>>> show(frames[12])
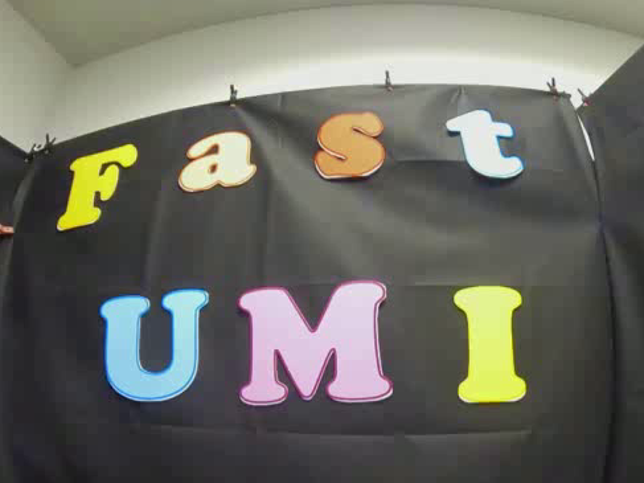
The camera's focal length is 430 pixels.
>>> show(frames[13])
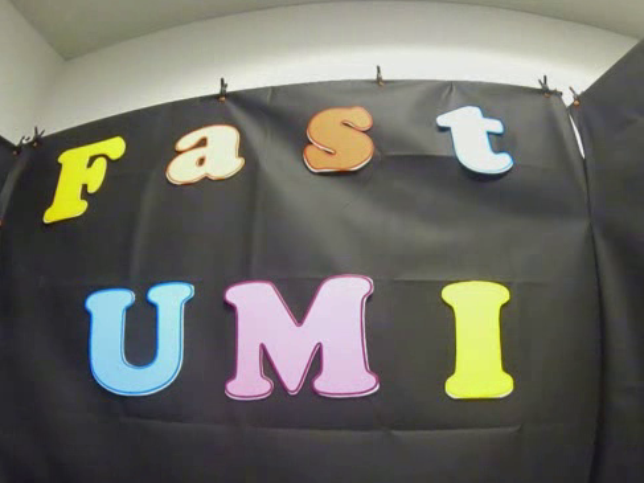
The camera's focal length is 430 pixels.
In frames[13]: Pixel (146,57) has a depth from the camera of 165.6 cm.
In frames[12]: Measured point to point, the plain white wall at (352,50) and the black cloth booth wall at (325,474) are 160.1 cm apart.
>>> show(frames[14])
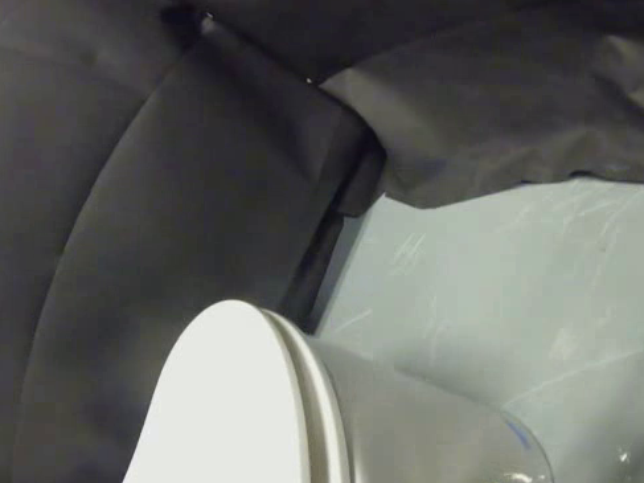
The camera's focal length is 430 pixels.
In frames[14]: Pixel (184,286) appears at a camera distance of 71.2 cm.
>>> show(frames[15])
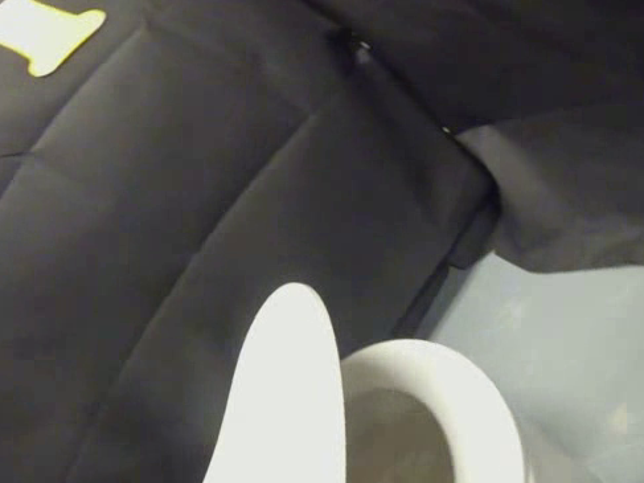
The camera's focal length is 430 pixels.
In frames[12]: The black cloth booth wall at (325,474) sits 79.5 cm from the camera.
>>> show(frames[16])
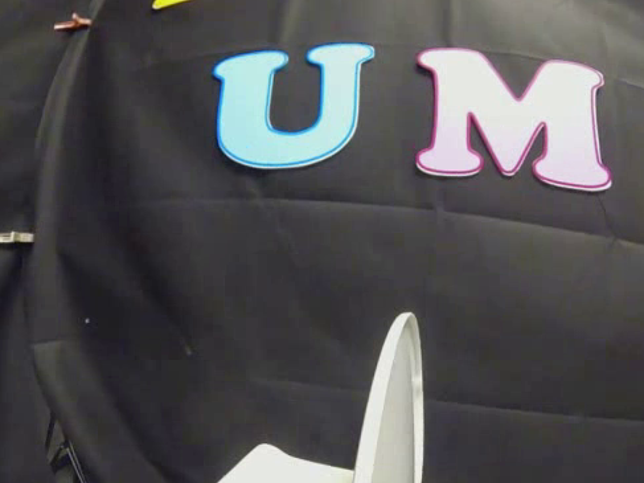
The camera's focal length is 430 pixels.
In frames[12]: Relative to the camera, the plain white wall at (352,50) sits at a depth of 152.8 cm.
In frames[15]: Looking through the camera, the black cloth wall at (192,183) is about 66.6 cm away.
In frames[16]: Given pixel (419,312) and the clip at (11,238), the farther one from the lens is the clip at (11,238).
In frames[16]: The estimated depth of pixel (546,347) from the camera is 65.9 cm.
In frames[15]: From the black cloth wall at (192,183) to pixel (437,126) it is 46.6 cm.
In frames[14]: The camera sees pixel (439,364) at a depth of 60.1 cm.
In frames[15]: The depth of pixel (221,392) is 74.0 cm.
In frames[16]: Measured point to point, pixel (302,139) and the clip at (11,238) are 71.1 cm apart.
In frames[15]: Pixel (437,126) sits 80.7 cm from the camera.
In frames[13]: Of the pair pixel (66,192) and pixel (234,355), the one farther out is pixel (66,192).
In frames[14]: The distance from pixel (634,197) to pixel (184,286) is 72.1 cm.
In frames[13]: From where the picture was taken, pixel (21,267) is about 113.4 cm away.
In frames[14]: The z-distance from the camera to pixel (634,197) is 50.1 cm.
